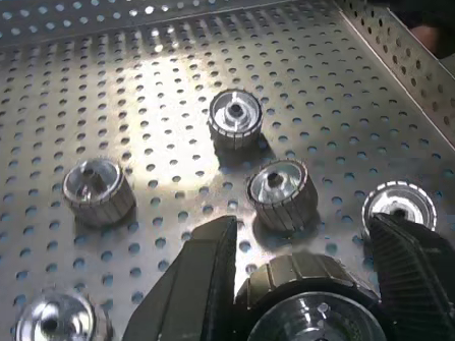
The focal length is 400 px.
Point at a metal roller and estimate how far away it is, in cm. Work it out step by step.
Position in the image: (281, 190)
Endpoints: (268, 163), (300, 228)
Span in pixels = √((300 − 268)² + (228 − 163)²) = 72 px
True span ≈ 4.1 cm
Distance from the camera = focal length × true span ÷ span in pixels = 400 × 4.1 ÷ 72 = 22.8 cm
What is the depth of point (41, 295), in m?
0.189
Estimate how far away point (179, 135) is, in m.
0.281
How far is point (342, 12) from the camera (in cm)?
37.0
